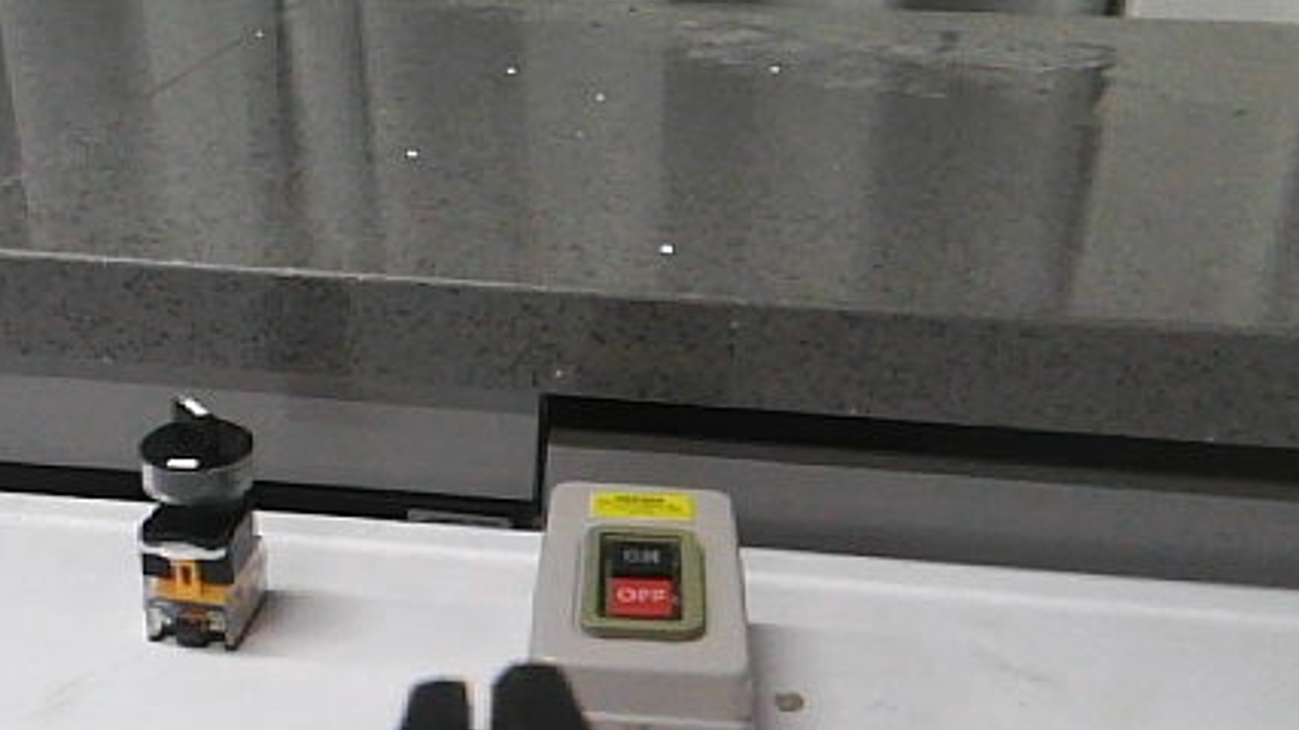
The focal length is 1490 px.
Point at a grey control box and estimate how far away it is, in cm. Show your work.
Location: (637, 609)
Edges: (530, 650), (746, 650)
Size in pixels = 746 - 530 = 216 px
Physical size: about 5.5 cm
Depth = focal length * physical size / size in pixels = 1490 * 5.5 / 216 = 37.9 cm
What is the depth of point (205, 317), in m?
0.513
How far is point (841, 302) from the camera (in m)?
0.486
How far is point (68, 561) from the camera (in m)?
0.514
